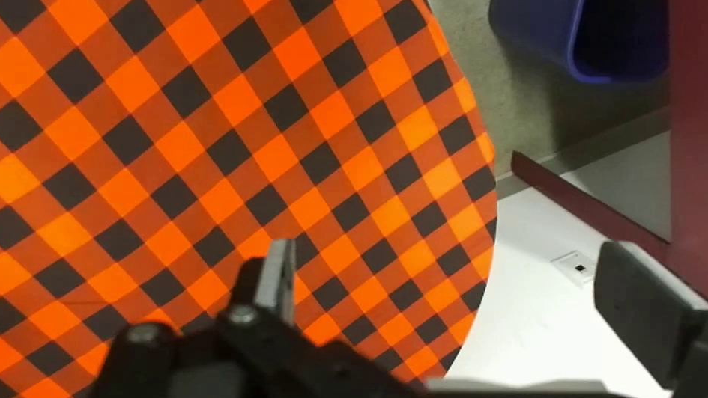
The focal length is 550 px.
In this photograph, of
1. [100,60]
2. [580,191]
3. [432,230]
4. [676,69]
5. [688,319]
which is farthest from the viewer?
[580,191]

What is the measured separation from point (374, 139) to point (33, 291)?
42.2 centimetres

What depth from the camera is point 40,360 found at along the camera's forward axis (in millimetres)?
642

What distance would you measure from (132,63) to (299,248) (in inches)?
11.17

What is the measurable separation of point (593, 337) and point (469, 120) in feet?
2.098

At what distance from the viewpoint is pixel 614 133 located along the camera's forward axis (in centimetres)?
162.7

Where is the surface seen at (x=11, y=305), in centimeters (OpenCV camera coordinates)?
(-38.4, 12.0, 60.7)

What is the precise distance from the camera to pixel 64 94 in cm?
53.7

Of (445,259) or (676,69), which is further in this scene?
(676,69)

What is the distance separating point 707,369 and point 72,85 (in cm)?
57.3

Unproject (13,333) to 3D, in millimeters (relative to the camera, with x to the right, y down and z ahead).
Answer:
(-390, 154, 620)

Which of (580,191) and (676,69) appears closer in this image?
(676,69)

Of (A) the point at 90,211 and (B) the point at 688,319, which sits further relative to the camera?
(A) the point at 90,211

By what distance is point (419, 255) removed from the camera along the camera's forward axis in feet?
2.407

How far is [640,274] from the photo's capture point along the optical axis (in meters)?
0.139

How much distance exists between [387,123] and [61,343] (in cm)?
46.3

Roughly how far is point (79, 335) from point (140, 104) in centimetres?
29.2

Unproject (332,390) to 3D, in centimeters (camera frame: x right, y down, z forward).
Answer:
(-0.4, 3.1, 8.8)

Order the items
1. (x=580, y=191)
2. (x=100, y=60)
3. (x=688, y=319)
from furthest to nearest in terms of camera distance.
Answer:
1. (x=580, y=191)
2. (x=100, y=60)
3. (x=688, y=319)

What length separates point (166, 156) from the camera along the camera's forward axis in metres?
0.588

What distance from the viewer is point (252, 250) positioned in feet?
2.165

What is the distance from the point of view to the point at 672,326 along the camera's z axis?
128mm

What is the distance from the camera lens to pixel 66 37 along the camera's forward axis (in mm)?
517
